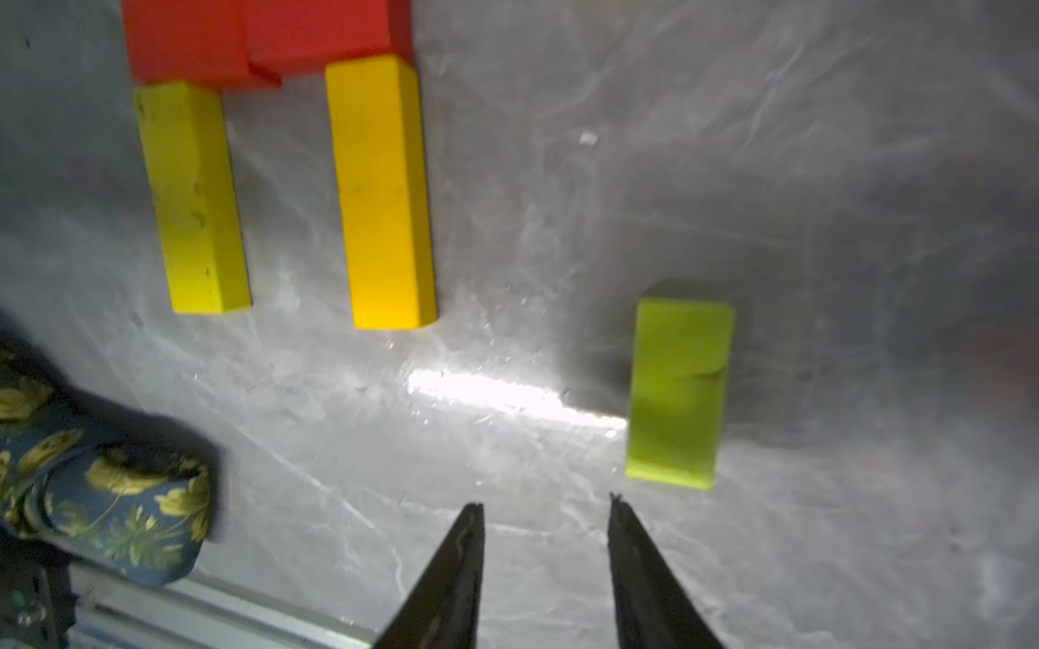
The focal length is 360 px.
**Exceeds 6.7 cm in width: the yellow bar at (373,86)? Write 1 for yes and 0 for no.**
0

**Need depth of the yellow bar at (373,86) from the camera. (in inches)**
5.0 in.

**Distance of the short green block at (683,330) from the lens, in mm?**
119 mm.

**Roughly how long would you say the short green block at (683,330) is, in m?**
0.059 m.

